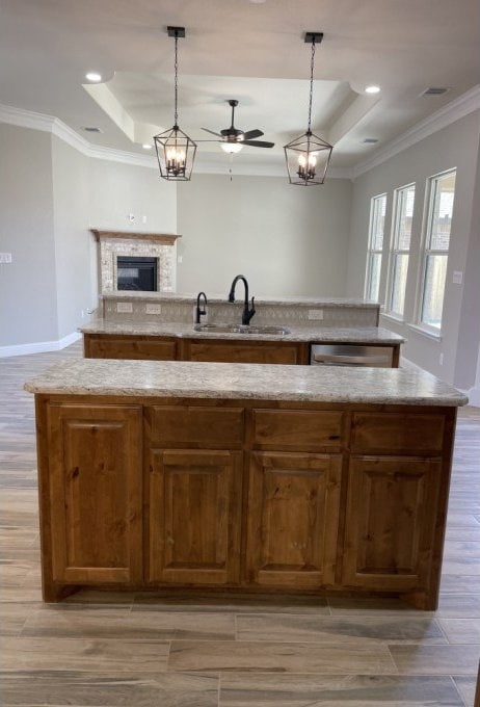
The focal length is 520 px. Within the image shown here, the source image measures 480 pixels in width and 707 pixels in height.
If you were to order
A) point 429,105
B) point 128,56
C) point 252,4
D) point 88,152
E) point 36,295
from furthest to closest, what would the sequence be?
point 88,152
point 36,295
point 429,105
point 128,56
point 252,4

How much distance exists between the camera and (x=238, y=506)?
202cm

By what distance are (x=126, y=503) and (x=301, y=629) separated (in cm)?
83

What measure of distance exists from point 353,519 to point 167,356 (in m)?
2.07

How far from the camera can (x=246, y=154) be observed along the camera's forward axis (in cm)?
862

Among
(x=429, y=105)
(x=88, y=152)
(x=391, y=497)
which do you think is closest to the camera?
(x=391, y=497)

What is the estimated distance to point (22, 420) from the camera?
4.30m

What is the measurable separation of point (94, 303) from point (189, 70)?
15.6 feet

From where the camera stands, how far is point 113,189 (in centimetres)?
838

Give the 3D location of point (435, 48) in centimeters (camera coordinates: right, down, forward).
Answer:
(144, -223, 381)

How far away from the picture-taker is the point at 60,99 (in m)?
5.47

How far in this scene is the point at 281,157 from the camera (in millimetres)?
8789

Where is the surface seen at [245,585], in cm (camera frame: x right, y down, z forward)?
(2, 93, 209)

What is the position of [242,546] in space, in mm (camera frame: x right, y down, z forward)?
(10, 762, 2055)

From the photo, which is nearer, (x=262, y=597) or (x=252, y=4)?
(x=262, y=597)

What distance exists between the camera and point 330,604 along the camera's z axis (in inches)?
85.0

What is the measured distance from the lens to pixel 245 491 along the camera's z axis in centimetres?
200

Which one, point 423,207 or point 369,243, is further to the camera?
point 369,243

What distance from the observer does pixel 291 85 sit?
5762 mm

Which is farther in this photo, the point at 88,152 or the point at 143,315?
the point at 88,152

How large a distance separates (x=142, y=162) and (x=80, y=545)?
776 cm

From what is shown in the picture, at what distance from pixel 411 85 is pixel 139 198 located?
521 cm

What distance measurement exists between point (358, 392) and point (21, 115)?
5.89 metres
